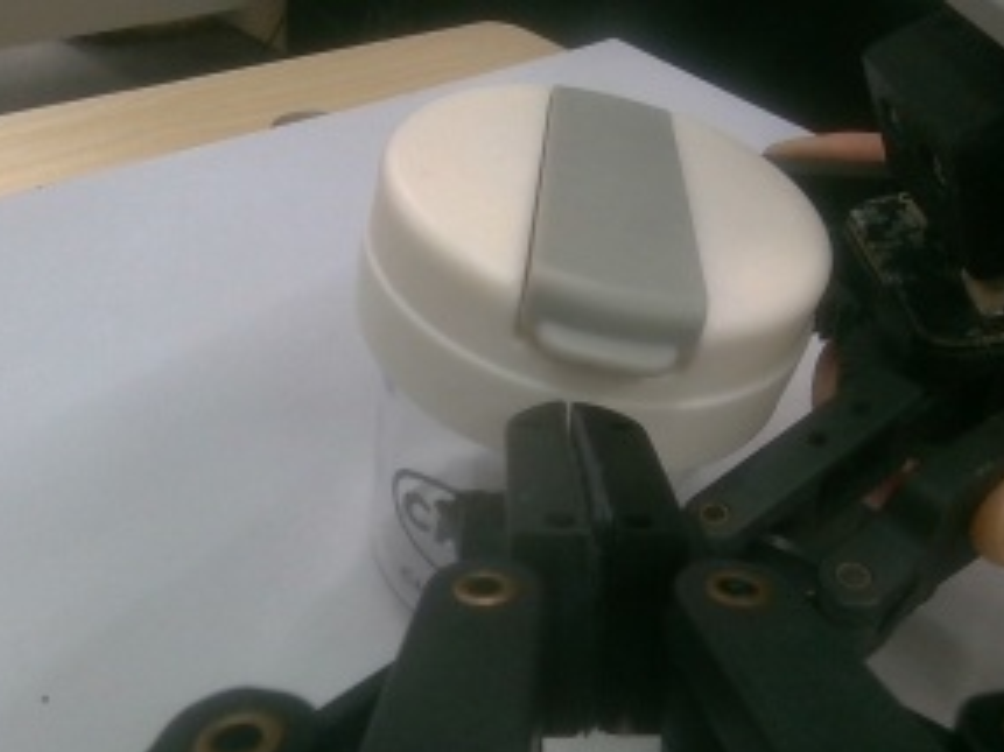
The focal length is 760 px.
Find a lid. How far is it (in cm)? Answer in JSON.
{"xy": [592, 271], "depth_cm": 10.6}
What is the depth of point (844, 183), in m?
0.166
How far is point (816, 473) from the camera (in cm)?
11.7
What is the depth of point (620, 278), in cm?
10.6
